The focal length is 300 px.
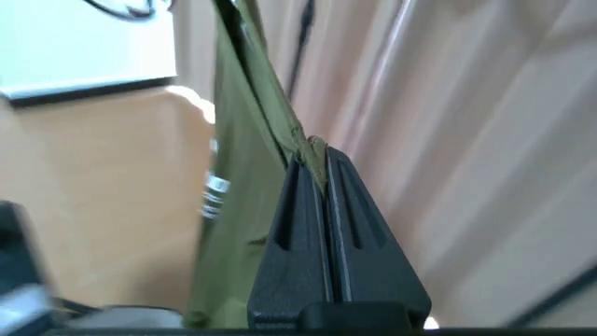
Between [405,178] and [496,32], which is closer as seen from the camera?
[496,32]

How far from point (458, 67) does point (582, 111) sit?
0.230m

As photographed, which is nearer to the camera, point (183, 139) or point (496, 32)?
point (496, 32)

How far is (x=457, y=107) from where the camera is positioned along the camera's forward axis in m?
0.697

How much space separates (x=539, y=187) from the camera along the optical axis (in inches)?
25.06

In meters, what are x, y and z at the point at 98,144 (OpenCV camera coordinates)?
(-0.960, -0.124, 1.461)

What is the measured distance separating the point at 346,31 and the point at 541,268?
2.500ft

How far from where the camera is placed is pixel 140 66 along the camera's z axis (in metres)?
1.810

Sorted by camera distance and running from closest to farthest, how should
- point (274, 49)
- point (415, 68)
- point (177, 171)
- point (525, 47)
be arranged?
1. point (525, 47)
2. point (415, 68)
3. point (274, 49)
4. point (177, 171)

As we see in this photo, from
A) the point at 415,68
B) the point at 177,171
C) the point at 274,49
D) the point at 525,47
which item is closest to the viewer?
the point at 525,47

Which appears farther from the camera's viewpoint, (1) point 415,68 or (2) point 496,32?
(1) point 415,68

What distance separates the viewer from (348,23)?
85.4 cm

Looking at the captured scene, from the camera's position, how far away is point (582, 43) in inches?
19.89

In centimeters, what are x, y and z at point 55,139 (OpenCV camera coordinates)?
(-114.7, -14.4, 143.3)

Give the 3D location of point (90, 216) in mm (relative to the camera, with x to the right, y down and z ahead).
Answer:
(-799, 178, 1172)

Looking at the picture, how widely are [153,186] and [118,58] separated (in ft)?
2.832

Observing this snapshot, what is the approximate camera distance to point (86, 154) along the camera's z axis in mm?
1402

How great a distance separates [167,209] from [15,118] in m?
0.979

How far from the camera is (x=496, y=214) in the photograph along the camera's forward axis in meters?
0.712

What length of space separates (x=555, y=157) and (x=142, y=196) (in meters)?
1.355

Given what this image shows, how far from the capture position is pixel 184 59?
5.474ft

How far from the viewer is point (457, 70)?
665mm

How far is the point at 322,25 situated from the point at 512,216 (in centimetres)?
69.8
